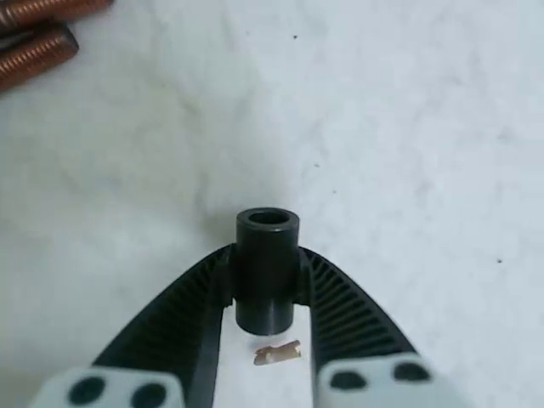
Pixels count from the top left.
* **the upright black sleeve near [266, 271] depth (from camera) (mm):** 115
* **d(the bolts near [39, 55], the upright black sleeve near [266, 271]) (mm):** 95
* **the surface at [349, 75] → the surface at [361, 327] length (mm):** 78
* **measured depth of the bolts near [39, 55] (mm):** 116
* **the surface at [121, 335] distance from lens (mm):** 90
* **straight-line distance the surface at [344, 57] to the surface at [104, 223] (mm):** 102
